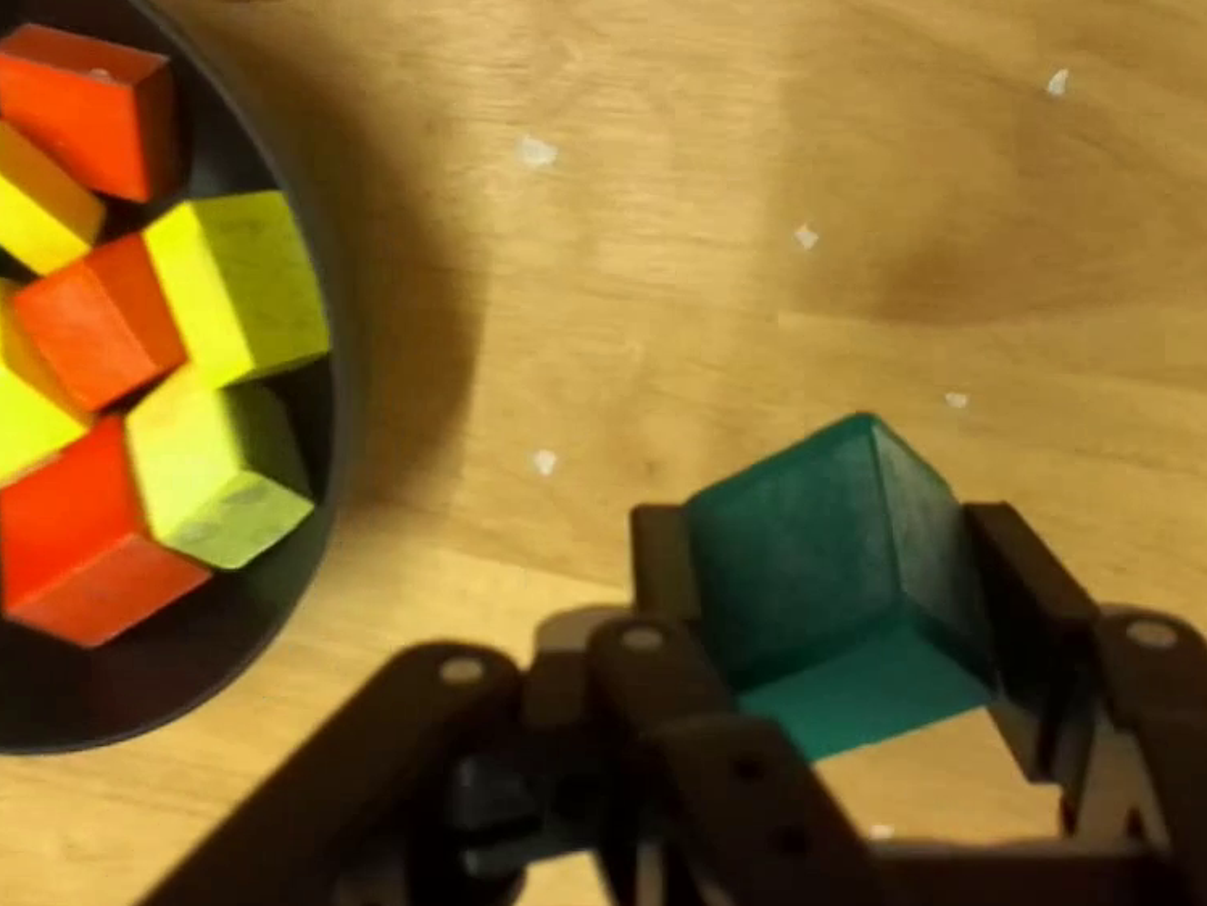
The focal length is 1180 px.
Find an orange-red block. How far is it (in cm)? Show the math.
Position in the image: (89, 576)
Edges: (35, 470), (129, 628)
Apparent size = √((129 − 35)² + (628 − 470)²) = 184 px
Real size ≈ 4.3 cm
Depth = focal length × real size ÷ apparent size = 1180 × 4.3 ÷ 184 = 27.6 cm
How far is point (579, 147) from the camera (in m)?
0.264
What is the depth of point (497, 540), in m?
0.298
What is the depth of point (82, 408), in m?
0.267
